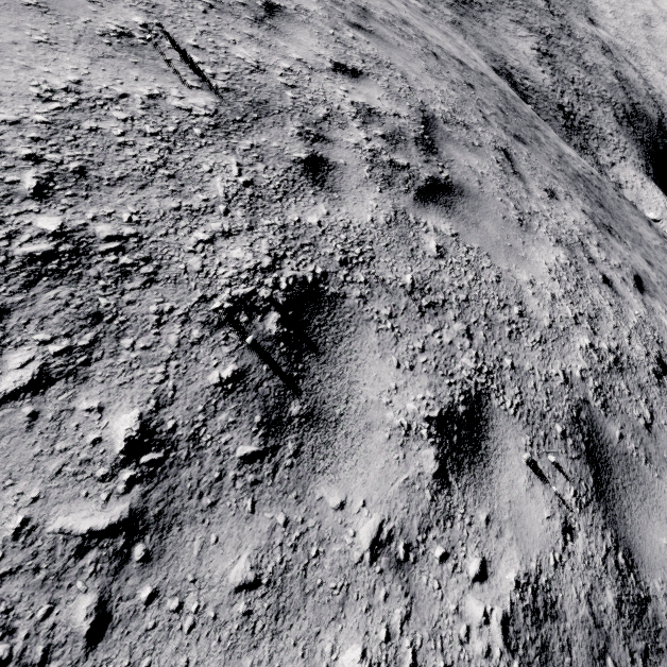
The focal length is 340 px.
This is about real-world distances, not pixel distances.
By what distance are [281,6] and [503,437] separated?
509 cm

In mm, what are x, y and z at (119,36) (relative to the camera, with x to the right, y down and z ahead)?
(-1366, -1894, 2179)

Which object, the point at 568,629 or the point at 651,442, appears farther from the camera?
the point at 651,442

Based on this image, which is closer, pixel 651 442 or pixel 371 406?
pixel 371 406

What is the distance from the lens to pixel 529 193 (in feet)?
16.6

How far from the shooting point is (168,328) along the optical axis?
53.0 inches

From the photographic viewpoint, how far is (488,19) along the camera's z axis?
5185cm

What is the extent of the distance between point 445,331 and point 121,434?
1787mm

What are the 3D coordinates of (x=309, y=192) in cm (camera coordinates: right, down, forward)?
(-16, -93, 224)

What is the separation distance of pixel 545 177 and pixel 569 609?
704cm

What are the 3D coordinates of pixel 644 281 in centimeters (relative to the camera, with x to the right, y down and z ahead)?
(481, -79, 523)

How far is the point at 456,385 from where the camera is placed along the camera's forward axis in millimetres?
1965

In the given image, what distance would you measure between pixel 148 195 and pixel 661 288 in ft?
26.7

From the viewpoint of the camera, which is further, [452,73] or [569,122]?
[569,122]

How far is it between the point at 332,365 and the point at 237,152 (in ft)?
4.88

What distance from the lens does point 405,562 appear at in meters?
1.32

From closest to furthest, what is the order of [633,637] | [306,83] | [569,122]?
[633,637] → [306,83] → [569,122]

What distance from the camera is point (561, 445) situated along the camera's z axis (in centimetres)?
213

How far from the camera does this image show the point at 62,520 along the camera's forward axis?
0.95m

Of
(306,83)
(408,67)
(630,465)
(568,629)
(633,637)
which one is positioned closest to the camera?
(568,629)

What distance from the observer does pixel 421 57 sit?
21.7 feet

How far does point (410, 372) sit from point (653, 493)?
6.74 ft

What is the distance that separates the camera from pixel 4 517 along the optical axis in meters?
0.90
